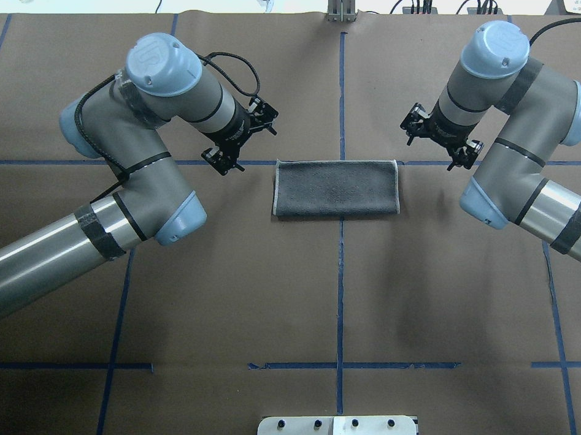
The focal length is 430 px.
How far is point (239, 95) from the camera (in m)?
0.95
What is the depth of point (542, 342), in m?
0.77
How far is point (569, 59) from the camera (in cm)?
100.1
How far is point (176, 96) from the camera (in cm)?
53.6
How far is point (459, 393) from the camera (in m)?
0.74
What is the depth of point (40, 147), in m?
0.90
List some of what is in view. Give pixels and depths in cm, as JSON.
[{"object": "white base mounting plate", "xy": [302, 424], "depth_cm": 70.6}, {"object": "aluminium frame post", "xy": [341, 7], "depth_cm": 98.9}]
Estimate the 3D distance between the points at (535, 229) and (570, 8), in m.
0.81
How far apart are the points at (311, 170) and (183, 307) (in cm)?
35.9
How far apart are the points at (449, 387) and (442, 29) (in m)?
0.80
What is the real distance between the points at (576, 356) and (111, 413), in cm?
81.2
